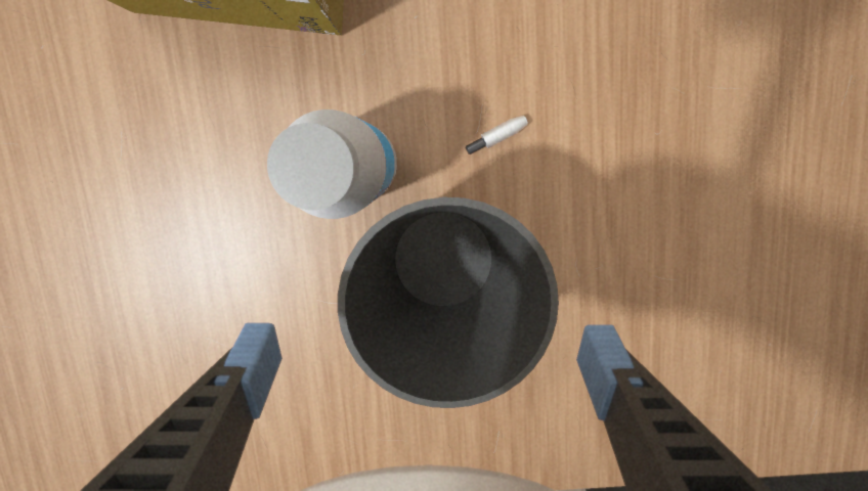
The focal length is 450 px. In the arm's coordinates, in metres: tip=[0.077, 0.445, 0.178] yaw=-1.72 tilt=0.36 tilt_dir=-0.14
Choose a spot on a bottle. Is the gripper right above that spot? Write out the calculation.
Bottle: pixel (331, 164)
Spot straight below the gripper: (431, 261)
Offset right in the image ≈ -0.035 m
Offset up in the image ≈ 0.056 m
Image right, in the arm's axes = (cos(yaw), sin(yaw)) = (cos(-1.72), sin(-1.72)) = (-0.149, -0.989)
Image up, in the arm's axes = (-sin(yaw), cos(yaw)) = (0.989, -0.149)
Move = offset right · image right + offset up · image up = -0.035 · (-0.149, -0.989) + 0.056 · (0.989, -0.149) = (0.061, 0.026) m
Target = tip + move = (0.077, 0.445) + (0.061, 0.026) = (0.138, 0.471) m
Length of the move = √(0.061² + 0.026²) = 0.066 m
Lined up (within 0.02 m)? 0.066 ≥ 0.02, so no
